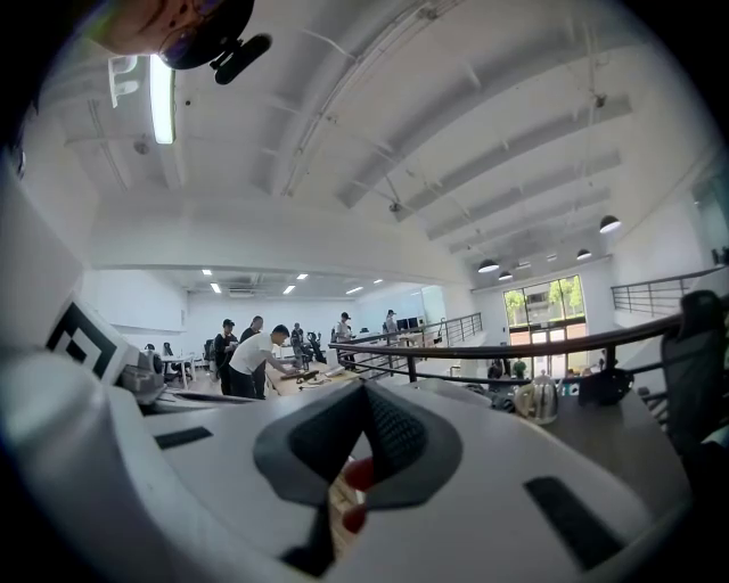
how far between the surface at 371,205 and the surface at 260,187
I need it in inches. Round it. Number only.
84
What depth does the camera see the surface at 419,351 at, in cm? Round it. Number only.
135
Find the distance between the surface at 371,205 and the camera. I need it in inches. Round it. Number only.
132
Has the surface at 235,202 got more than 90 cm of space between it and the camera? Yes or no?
yes
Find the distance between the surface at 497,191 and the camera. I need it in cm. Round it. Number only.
309
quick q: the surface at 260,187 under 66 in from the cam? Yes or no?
no
